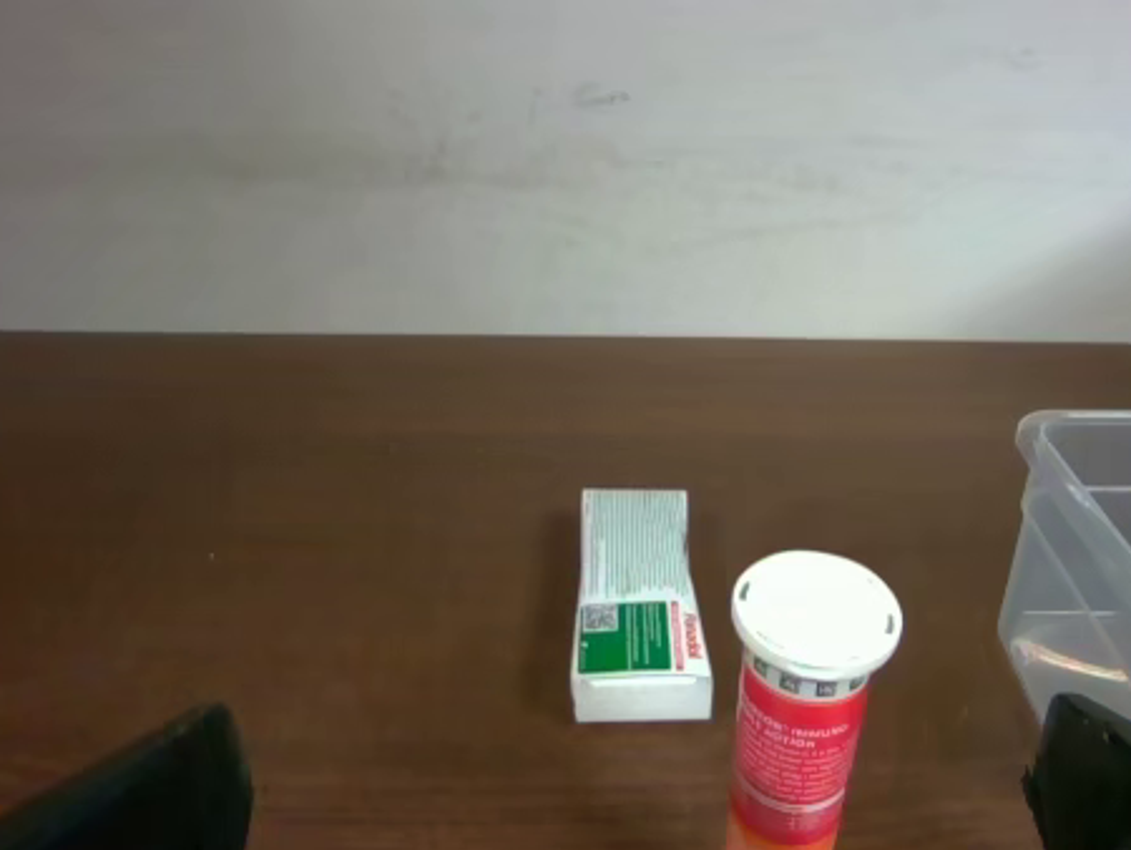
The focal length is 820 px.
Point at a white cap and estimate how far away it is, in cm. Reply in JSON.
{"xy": [815, 604], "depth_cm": 16.4}
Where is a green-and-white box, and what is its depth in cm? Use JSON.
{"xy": [642, 675], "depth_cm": 29.4}
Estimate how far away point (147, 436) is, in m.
0.490
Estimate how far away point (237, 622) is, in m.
0.354
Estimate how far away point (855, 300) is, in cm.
61.0
